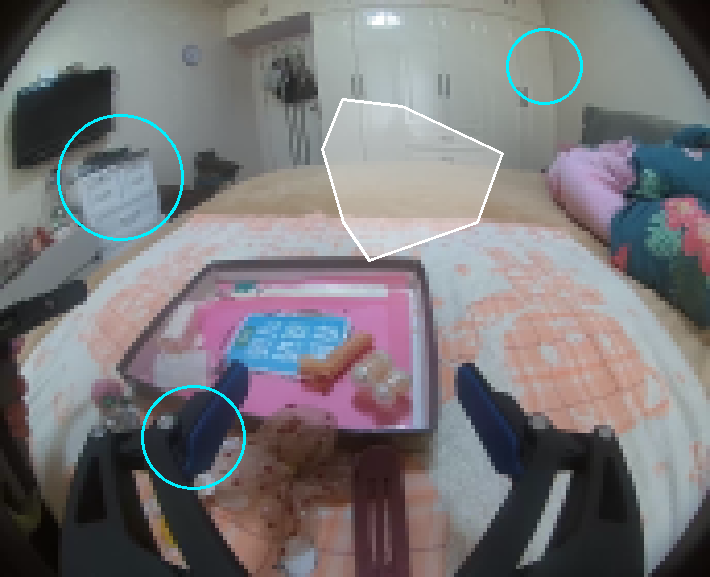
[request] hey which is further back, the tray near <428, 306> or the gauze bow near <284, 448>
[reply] The tray
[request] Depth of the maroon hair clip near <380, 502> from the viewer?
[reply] Roughly 0.13 m
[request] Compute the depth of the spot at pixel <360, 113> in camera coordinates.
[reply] Roughly 2.16 m
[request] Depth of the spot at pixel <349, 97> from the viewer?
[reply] Roughly 2.08 m
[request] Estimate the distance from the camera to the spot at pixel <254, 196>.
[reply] Roughly 0.90 m
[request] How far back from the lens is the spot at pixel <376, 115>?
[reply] Roughly 2.14 m
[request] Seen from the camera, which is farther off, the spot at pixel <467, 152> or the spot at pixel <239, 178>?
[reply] The spot at pixel <239, 178>
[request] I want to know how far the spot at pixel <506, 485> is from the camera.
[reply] Roughly 0.12 m
